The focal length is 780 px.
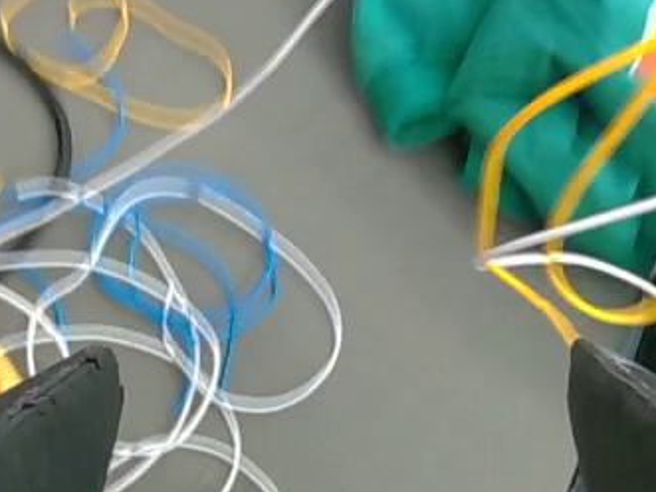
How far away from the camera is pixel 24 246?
330 mm

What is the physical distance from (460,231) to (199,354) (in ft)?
0.629

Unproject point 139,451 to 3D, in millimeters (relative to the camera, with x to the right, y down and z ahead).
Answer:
(-74, 81, 302)

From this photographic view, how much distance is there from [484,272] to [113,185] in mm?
214

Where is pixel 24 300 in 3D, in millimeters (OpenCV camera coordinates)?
(-124, 22, 315)

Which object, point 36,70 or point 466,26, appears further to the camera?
point 466,26

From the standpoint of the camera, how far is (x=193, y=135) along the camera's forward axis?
41.1 centimetres

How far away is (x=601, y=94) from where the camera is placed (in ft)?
1.377

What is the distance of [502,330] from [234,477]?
0.185 metres

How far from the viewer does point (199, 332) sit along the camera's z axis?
34.4 cm

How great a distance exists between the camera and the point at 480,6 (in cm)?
45.9

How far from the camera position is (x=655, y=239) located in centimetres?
46.4

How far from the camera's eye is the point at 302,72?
0.481 metres

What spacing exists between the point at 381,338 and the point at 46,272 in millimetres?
162

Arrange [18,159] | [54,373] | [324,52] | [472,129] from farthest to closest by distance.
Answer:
[324,52]
[472,129]
[18,159]
[54,373]

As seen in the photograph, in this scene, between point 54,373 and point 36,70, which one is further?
point 36,70

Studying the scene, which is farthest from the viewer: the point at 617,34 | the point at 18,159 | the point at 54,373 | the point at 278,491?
the point at 617,34

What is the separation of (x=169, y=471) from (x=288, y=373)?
73 mm

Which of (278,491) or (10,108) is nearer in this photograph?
(278,491)

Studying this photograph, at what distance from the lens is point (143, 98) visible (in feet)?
1.350

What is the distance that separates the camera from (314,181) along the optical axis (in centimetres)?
43.1

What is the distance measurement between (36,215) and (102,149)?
53 mm

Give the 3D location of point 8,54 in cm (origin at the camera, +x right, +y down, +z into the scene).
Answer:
(-15.8, -9.5, 38.6)
